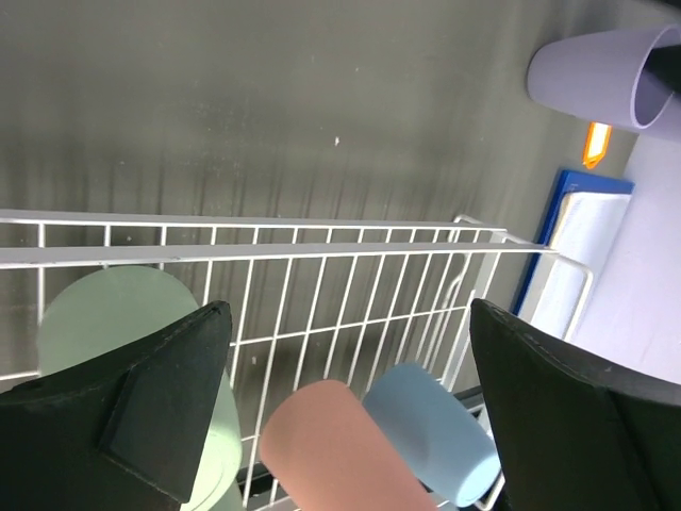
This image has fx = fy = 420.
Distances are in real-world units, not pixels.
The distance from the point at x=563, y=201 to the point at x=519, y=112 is 5.7 inches.
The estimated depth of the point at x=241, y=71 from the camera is 9.9 inches.
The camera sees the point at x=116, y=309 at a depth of 7.4 inches.
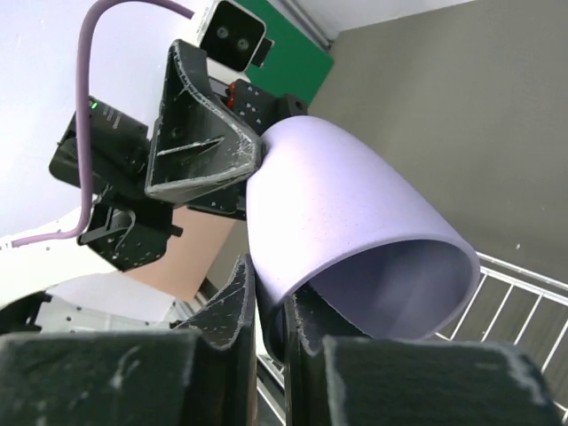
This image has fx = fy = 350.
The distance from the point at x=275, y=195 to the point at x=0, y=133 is 29.4 inches.
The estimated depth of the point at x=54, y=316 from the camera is 18.2 inches.
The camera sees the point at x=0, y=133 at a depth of 25.3 inches.
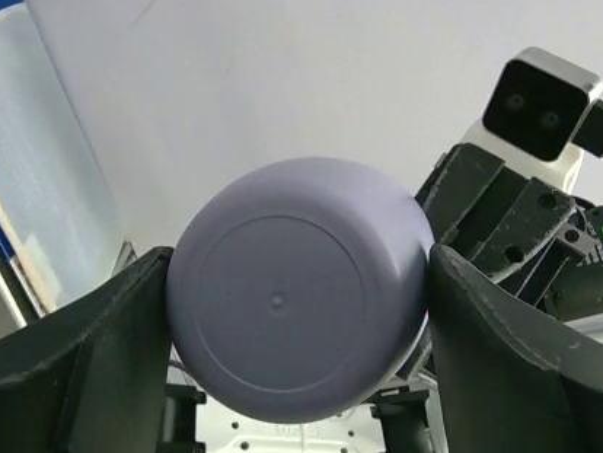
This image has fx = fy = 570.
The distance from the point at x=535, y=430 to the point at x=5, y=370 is 2.7 inches.
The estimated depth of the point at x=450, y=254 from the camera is 5.4 inches.
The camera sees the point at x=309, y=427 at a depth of 21.8 inches.
